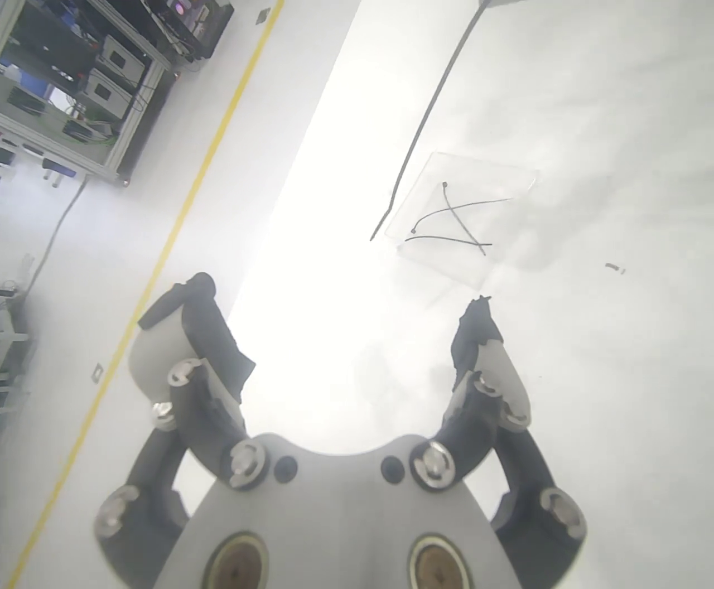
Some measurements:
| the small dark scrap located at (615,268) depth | 0.19 m |
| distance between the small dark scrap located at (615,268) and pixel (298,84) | 1.93 m |
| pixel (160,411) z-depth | 0.08 m |
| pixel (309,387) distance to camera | 0.29 m |
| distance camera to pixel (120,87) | 2.28 m |
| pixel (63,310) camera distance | 2.40 m |
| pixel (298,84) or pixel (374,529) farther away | Pixel (298,84) |
